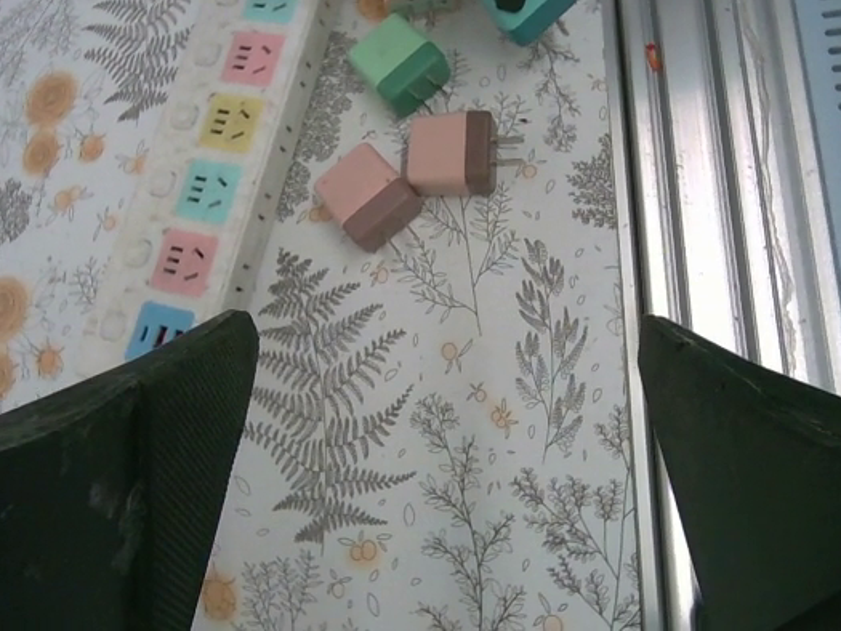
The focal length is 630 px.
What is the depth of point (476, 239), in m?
0.343
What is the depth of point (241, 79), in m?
0.365
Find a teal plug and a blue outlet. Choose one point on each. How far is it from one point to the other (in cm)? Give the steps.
Teal plug: pixel (398, 61), depth ≈ 35.0 cm
Blue outlet: pixel (212, 181), depth ≈ 35.0 cm
Gap in the image plane ≈ 12.4 cm
Depth gap = 35.0 - 35.0 = 0.0 cm
Straight-line distance = sqrt(gap in the image plane^2 + depth gap^2) = sqrt(12.4^2 + 0.0^2) = 12.4 cm
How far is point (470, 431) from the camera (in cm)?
31.7
